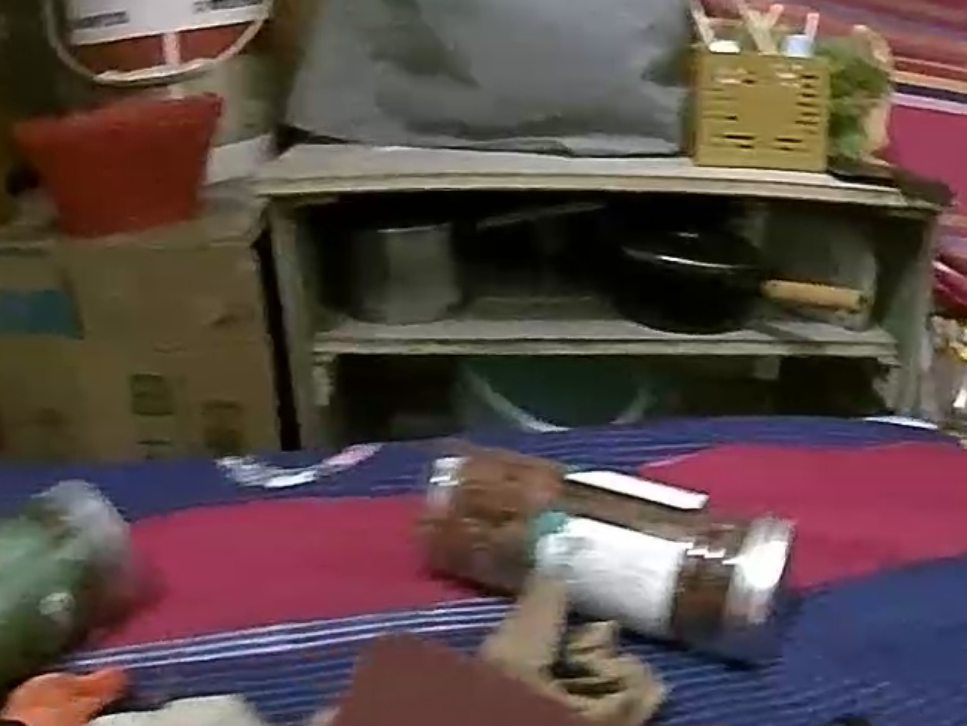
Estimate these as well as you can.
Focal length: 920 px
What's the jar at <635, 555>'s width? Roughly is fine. Around 0.06 metres.
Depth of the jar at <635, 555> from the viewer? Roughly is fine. Around 0.33 metres.
